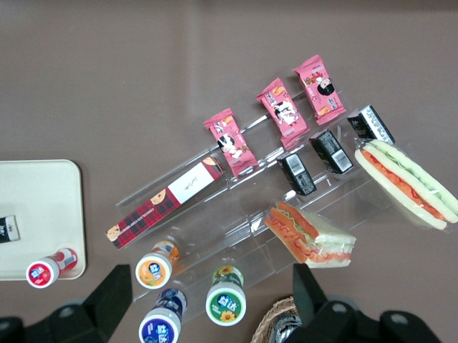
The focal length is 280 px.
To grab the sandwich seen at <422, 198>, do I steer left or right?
right
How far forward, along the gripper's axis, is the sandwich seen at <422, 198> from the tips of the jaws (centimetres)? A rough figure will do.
21cm
